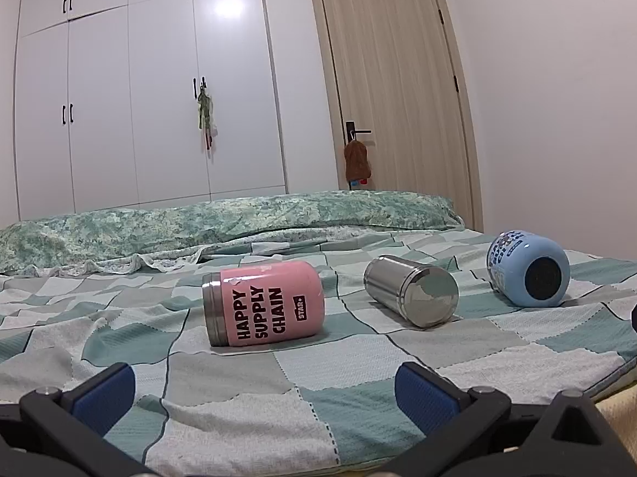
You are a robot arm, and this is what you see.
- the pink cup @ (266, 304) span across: 7.8 cm
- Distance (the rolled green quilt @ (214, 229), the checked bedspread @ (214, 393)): 89.6 cm
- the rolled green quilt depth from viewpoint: 115.7 cm
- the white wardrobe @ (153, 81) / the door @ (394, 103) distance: 145.8 cm
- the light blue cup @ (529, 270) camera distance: 36.3 cm
